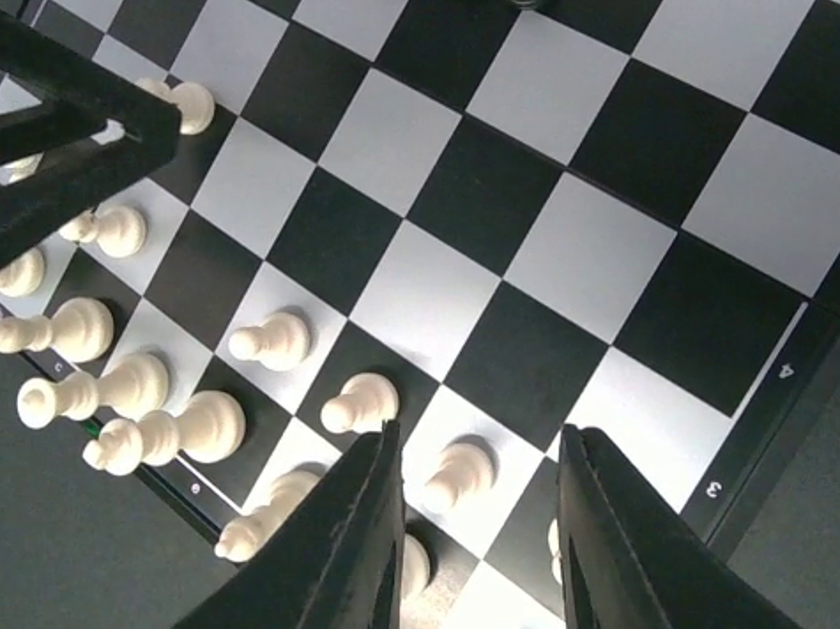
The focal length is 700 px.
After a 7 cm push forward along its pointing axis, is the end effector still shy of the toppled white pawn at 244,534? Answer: No
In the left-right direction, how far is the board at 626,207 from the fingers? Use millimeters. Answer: That's 36 mm right.
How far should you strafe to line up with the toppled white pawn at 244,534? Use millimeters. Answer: 53 mm left.
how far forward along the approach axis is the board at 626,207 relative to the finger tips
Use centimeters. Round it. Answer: Approx. 8 cm.
